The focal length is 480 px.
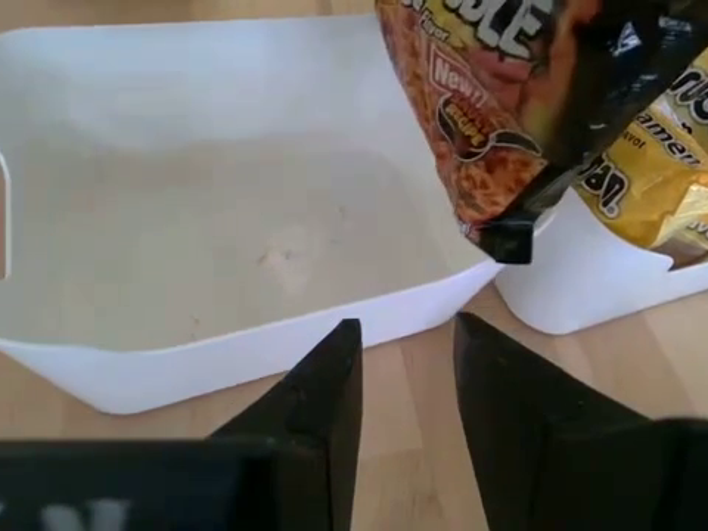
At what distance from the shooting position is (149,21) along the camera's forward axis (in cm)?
33.4

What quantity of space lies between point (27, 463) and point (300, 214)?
221 millimetres

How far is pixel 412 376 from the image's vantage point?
0.703ft

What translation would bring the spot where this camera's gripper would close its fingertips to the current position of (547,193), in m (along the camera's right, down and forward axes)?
(0.043, -0.038, 0.023)

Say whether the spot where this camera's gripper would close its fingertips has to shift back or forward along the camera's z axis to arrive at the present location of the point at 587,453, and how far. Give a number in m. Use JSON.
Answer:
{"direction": "back", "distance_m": 0.056}

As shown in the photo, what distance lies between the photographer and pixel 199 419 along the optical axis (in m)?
0.188

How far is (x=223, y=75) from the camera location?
0.765ft

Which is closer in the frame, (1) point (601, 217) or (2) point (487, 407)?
(2) point (487, 407)

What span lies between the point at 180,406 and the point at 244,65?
6.27 inches

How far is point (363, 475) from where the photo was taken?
0.612 ft

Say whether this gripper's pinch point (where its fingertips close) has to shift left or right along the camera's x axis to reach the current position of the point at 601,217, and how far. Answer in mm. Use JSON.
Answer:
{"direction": "right", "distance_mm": 80}

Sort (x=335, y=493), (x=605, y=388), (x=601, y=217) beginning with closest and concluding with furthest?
(x=335, y=493) < (x=601, y=217) < (x=605, y=388)

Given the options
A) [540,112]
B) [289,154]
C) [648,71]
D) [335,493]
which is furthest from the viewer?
[289,154]

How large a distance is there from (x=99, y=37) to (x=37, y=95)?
3.7cm

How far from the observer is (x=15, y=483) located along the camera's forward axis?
37 millimetres

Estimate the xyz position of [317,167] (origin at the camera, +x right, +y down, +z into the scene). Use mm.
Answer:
(-21, -56, 274)

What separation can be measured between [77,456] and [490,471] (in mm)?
66

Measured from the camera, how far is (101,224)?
228mm

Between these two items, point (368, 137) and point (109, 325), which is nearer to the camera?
point (109, 325)

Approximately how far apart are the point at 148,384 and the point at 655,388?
8.96 inches

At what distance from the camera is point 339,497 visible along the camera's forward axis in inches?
2.83

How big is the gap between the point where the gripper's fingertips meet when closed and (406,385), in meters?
0.108

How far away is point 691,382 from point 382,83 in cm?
22.1

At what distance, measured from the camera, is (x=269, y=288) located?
0.225 m

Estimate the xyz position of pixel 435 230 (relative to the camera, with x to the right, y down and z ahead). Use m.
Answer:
(0.044, -0.019, 0.262)

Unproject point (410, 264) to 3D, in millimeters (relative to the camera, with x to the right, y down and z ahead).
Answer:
(29, 0, 247)
